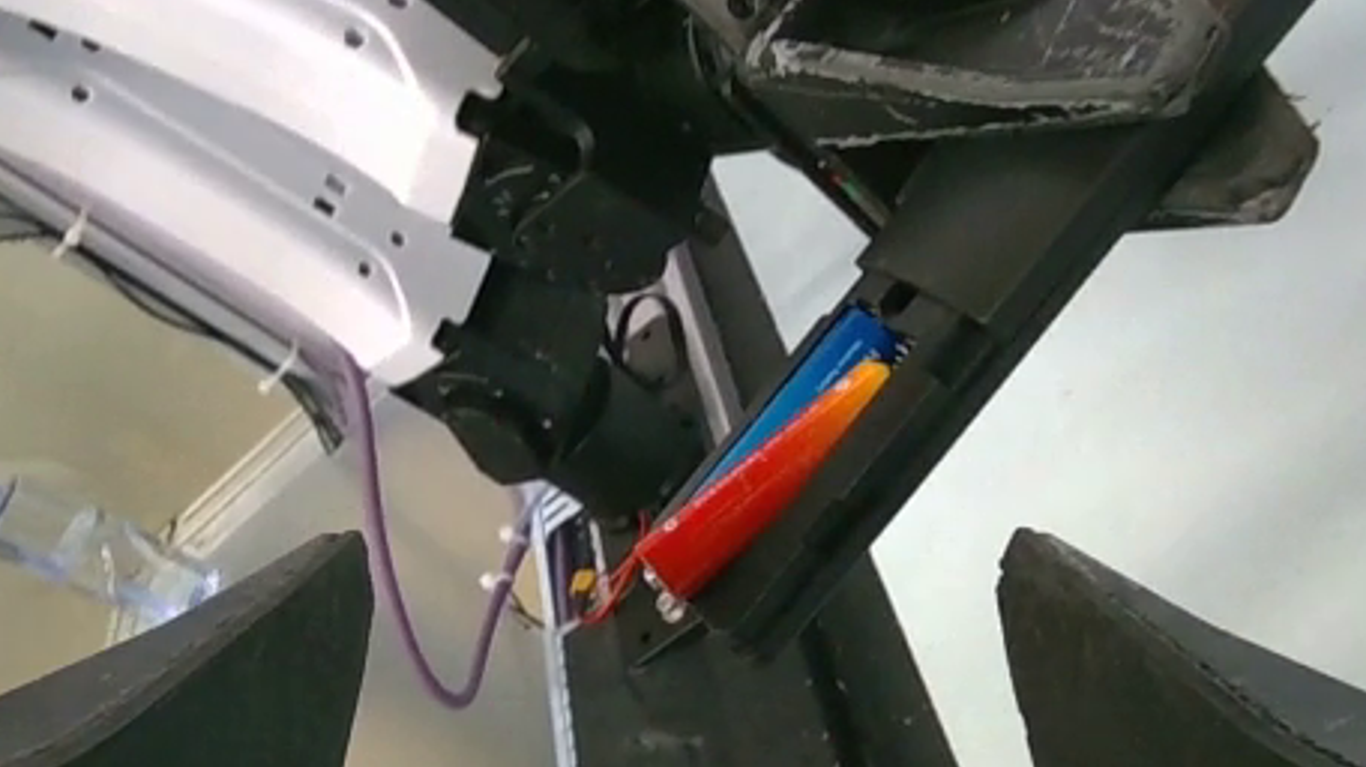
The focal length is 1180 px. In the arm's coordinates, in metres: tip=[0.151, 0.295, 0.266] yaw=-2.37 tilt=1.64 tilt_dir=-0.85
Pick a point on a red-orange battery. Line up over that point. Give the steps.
Red-orange battery: at (702, 534)
Where the gripper would land: (744, 600)
Gap right in the picture ≈ -0.002 m
Gap up in the picture ≈ 0.009 m
Picture right, in the arm's axes = (cos(yaw), sin(yaw)) = (cos(-2.37), sin(-2.37)) = (-0.717, -0.697)
Picture up, in the arm's axes = (-sin(yaw), cos(yaw)) = (0.697, -0.717)
Move = gap right × picture right + gap up × picture up = -0.002 × (-0.717, -0.697) + 0.009 × (0.697, -0.717) = (0.008, -0.005) m
Goal = tip + move = (0.151, 0.295) + (0.008, -0.005) = (0.159, 0.290) m
Length of the move = √(0.008² + (-0.005)²) = 0.009 m
Lined up before the move (within 0.02 m)? 0.009 < 0.02, so yes
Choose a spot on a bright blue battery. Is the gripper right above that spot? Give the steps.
Bright blue battery: at (855, 337)
Where the gripper would land: (744, 600)
Gap right in the picture ≈ 0.023 m
Gap up in the picture ≈ 0.035 m
Picture right, in the arm's axes = (cos(yaw), sin(yaw)) = (cos(-2.37), sin(-2.37)) = (-0.717, -0.697)
Picture up, in the arm's axes = (-sin(yaw), cos(yaw)) = (0.697, -0.717)
Move = gap right × picture right + gap up × picture up = 0.023 × (-0.717, -0.697) + 0.035 × (0.697, -0.717) = (0.008, -0.041) m
Goal = tip + move = (0.151, 0.295) + (0.008, -0.041) = (0.159, 0.254) m
Length of the move = √(0.008² + (-0.041)²) = 0.042 m
Lined up (within 0.02 m)? 0.042 ≥ 0.02, so no
